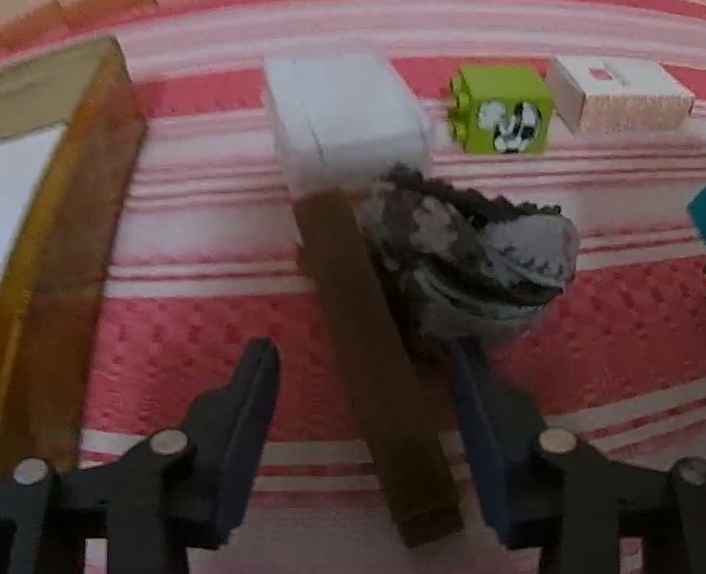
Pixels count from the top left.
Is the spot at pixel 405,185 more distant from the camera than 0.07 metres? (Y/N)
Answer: Y.
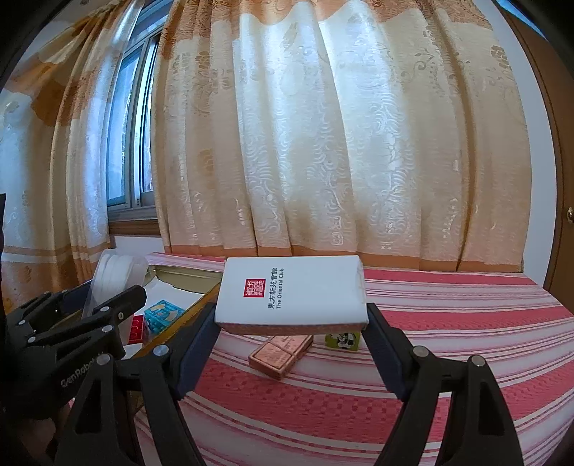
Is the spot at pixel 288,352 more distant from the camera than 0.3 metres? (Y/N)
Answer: N.
